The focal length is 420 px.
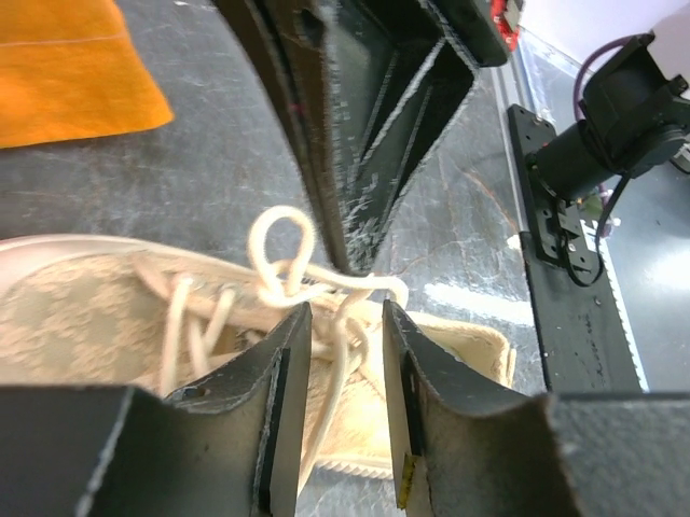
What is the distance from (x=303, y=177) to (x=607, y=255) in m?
0.419

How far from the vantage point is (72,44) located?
184mm

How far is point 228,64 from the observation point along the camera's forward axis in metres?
0.307

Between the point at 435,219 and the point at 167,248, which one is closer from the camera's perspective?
the point at 167,248

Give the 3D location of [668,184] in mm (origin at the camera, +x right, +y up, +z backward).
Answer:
(462, 109, -608)

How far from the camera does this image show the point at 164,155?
251mm

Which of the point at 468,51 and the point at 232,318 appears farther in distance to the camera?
the point at 232,318

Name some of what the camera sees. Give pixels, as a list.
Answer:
- lace strand (344,355)

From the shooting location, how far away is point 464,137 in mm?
415

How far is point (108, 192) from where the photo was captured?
0.741 feet

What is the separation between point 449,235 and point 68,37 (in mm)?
269

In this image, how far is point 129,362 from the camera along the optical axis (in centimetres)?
16.6

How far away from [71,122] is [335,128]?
0.159 meters

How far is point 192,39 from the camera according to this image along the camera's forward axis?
30.1 centimetres

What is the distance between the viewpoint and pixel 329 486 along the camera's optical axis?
0.215 metres

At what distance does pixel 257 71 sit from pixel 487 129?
369mm

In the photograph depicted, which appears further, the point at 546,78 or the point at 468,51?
the point at 546,78

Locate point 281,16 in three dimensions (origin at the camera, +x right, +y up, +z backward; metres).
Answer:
(-0.017, 0.061, -0.105)
